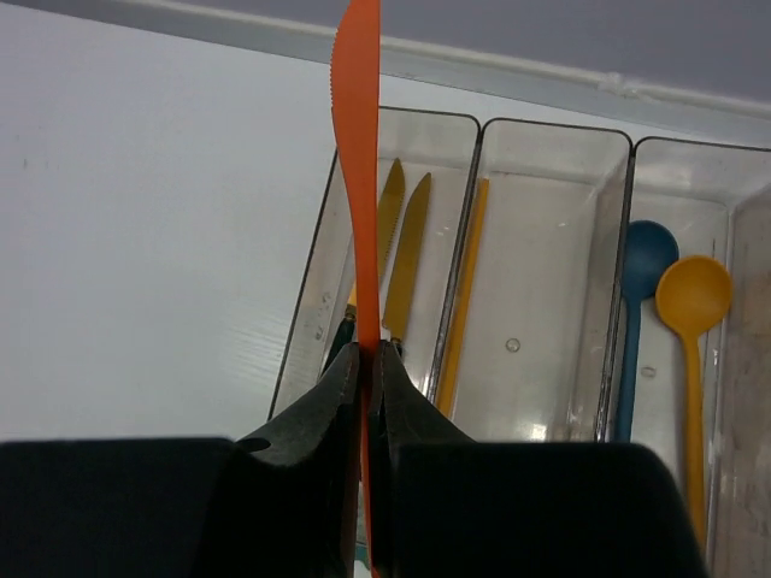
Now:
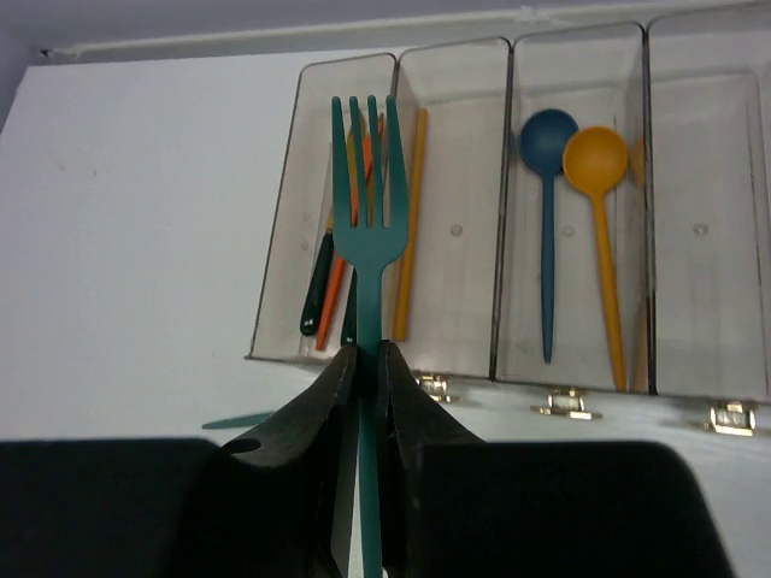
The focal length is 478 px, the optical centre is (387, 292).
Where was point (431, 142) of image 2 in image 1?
[491, 223]
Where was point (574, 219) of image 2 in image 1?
[656, 358]
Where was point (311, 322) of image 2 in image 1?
hidden
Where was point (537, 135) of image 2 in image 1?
[633, 249]
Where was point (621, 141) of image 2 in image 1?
[728, 279]
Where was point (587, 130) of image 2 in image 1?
[694, 259]
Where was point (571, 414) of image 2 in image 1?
out of view
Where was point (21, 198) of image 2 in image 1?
out of view
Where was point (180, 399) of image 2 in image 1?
hidden
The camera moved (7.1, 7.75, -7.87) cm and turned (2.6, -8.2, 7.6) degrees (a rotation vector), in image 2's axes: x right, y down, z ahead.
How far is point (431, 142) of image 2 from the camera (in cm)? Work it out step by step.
Same point in image 1: (491, 223)
Lens distortion: small
With the camera's turn undone = (491, 223) rotated by (-2.6, 8.2, -7.6) degrees = (555, 224)
Shift in x = 555 - 431 = 124 px
Pixels from centre = 555 - 387 = 168 px
Depth = (focal length × move right - pixels from centre × move ahead) / shift = (478 × 7.1 - 168 × (-7.87)) / 124 = (3393.8 - (-1322.16)) / 124 = 4715.96 / 124 = 38.0 cm
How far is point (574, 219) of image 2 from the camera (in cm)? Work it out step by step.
Same point in image 1: (656, 358)
Lens distortion: small
With the camera's turn undone = (656, 358) rotated by (-2.6, 8.2, -7.6) degrees = (766, 343)
Shift in x = 766 - 574 = 192 px
Pixels from centre = 766 - 387 = 379 px
Depth = (focal length × move right - pixels from centre × move ahead) / shift = (478 × 7.1 - 379 × (-7.87)) / 192 = (3393.8 - (-2982.73)) / 192 = 6376.53 / 192 = 33.2 cm
